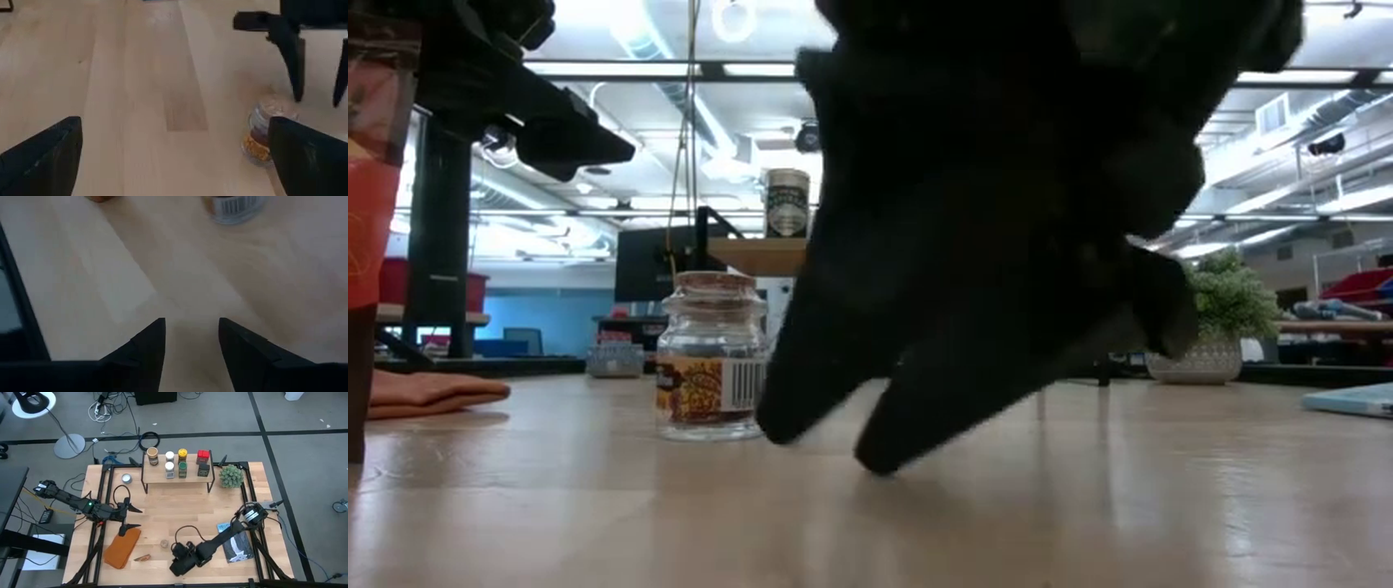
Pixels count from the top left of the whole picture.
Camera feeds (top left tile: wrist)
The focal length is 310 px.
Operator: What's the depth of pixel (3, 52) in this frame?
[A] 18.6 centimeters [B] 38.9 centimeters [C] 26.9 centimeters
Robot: B
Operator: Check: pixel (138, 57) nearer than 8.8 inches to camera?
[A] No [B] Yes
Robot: A
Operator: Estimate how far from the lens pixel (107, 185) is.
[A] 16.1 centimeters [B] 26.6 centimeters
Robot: B
